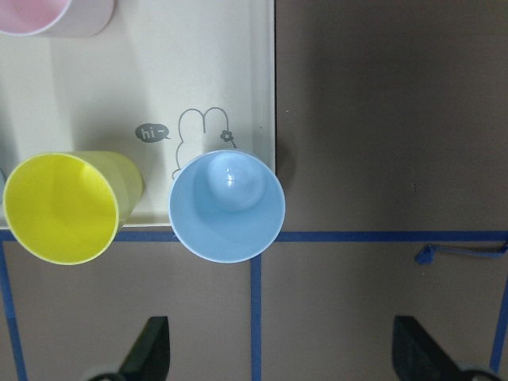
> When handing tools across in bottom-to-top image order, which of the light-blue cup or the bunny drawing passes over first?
the light-blue cup
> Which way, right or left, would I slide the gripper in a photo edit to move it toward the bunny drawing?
left
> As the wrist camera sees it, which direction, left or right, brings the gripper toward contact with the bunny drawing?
left
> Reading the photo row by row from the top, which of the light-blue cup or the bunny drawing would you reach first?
the bunny drawing
